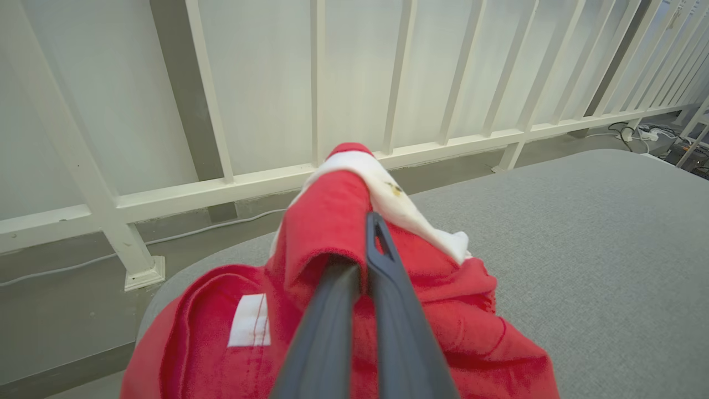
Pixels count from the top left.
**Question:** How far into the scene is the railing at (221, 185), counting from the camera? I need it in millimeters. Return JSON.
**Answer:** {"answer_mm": 535}

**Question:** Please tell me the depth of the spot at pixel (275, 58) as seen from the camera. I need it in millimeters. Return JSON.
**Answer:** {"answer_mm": 687}

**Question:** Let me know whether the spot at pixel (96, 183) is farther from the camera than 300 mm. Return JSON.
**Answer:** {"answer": true}

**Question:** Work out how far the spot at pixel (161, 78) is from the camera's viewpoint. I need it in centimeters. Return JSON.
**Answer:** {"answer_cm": 60.7}

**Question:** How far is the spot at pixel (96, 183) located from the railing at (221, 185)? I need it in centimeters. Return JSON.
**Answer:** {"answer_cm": 19.4}

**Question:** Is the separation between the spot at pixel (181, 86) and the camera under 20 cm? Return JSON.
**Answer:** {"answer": false}

